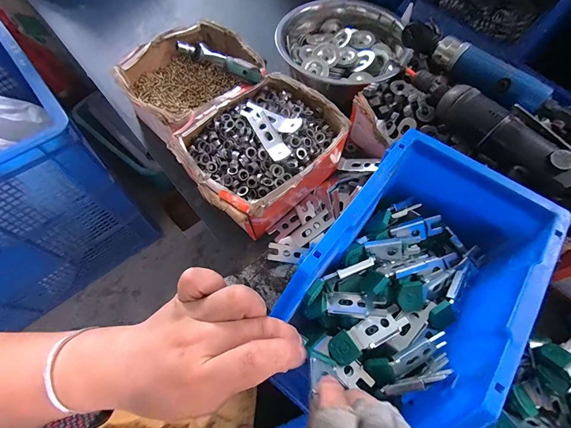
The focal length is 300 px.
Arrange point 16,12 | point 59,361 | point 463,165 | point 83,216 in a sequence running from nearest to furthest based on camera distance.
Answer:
point 59,361 < point 463,165 < point 83,216 < point 16,12

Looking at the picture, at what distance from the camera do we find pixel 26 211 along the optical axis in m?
0.60

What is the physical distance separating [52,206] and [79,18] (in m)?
0.37

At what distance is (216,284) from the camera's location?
20.2cm

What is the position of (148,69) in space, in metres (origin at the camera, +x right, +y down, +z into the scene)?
(-0.187, -0.197, 0.406)

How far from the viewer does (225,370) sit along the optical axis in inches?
6.59

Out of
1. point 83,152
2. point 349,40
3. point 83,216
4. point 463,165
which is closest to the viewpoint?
point 463,165

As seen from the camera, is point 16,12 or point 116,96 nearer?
point 116,96

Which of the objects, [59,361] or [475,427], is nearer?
[475,427]

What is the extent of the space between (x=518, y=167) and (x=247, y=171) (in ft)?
0.85

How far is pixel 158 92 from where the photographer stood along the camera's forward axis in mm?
403

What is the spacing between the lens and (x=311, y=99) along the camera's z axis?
1.174ft

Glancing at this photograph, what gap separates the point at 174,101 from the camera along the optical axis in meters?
0.40

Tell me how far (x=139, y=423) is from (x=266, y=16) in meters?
0.69

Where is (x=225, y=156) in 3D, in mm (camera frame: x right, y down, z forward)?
(-65, -62, 320)

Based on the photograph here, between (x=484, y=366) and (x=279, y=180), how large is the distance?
22.4 cm

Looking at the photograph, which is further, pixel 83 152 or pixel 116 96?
pixel 83 152

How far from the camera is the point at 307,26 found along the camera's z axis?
1.507 ft

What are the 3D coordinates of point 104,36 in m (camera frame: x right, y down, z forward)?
(-0.319, -0.312, 0.526)

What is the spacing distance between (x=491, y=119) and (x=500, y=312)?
17.9 centimetres

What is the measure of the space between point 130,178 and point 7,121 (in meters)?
0.30

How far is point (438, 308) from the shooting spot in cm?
26.2

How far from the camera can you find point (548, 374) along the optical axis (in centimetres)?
26.7
